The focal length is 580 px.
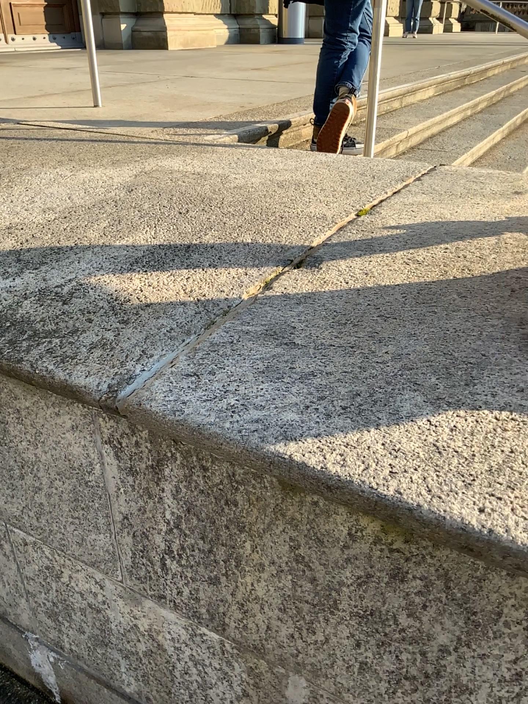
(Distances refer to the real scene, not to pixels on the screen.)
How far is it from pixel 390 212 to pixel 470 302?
46 centimetres

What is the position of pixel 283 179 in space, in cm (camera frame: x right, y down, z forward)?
(5, -44, 155)

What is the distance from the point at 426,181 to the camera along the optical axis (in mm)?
1527

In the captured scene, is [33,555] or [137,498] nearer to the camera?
[137,498]

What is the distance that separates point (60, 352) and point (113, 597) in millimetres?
636

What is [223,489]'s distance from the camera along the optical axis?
2.80 feet

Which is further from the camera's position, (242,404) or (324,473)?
(242,404)

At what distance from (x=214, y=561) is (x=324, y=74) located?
7.34 ft

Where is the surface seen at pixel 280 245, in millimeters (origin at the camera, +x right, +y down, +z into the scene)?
(33, -185, 1089)

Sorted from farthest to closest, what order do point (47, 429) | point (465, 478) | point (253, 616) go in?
1. point (47, 429)
2. point (253, 616)
3. point (465, 478)

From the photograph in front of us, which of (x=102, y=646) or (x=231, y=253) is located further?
(x=102, y=646)

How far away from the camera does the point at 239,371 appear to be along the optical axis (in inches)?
28.5

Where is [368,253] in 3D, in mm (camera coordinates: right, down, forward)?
(189, -163, 1047)

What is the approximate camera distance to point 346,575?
0.80 meters

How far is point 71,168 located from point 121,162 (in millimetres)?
145

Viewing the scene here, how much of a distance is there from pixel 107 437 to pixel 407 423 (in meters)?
0.51

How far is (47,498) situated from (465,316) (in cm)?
84

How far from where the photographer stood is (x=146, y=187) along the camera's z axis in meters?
1.45

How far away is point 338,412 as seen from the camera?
2.13 ft

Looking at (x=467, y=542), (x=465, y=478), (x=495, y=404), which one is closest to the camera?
(x=467, y=542)

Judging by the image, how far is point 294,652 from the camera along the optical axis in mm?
939

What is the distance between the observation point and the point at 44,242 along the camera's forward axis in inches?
44.4

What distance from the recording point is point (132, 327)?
32.7 inches
